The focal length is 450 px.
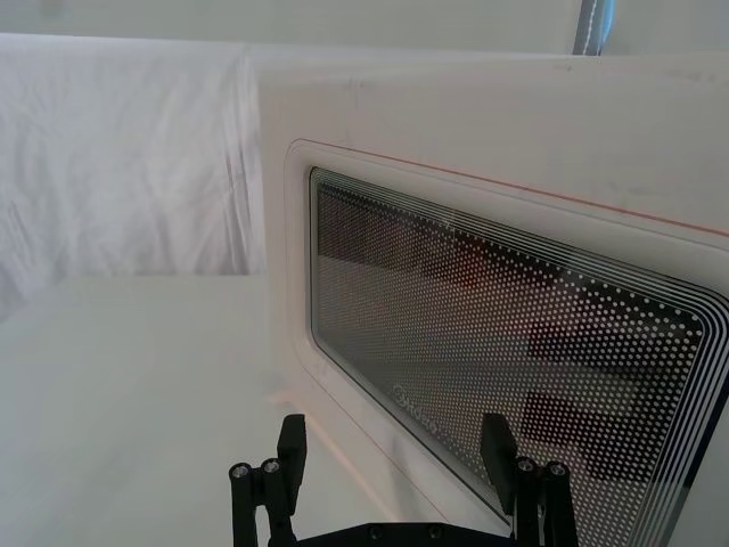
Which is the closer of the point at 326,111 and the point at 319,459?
the point at 326,111

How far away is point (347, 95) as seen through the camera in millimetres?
235

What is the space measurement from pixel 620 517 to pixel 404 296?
0.431 ft

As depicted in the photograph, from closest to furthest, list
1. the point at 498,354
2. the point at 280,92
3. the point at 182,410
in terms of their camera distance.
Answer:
the point at 498,354
the point at 280,92
the point at 182,410

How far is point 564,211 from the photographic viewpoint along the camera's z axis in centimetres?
15.4

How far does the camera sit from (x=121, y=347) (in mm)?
475

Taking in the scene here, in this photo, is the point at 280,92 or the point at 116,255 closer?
the point at 280,92

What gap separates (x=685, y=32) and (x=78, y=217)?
112.9 centimetres

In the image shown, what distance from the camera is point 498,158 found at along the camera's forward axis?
17.1cm

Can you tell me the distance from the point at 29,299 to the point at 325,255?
0.64m

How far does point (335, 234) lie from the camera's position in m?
0.28

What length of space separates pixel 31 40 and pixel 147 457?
23.02 inches

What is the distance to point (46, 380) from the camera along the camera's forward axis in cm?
42.2

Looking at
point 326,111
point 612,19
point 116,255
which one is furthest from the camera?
point 612,19

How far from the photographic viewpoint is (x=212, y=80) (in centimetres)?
61.3

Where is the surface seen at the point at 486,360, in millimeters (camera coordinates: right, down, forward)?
(54, 39, 204)

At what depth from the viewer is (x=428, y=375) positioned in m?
0.24

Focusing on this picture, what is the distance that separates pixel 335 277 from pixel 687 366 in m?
0.20

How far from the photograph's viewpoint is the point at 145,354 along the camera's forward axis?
46.3 cm

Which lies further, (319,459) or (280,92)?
(319,459)

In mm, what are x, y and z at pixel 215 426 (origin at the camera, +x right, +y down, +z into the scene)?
(-126, 126, 372)

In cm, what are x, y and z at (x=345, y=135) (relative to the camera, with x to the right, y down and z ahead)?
(-1.2, -7.6, 24.4)

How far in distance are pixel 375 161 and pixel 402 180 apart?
22 millimetres
